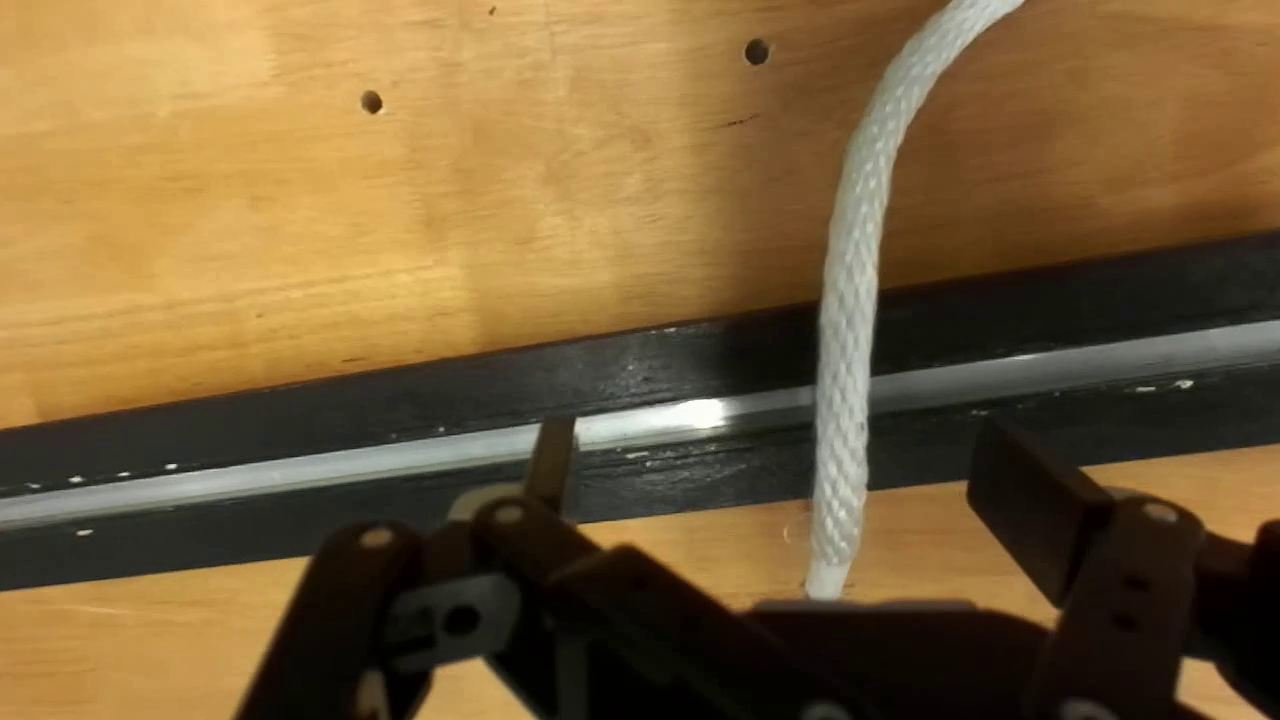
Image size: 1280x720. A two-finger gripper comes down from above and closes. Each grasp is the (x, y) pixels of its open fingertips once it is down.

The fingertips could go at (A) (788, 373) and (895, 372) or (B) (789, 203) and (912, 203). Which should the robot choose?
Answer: A

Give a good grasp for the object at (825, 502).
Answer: [[781, 396], [899, 400]]

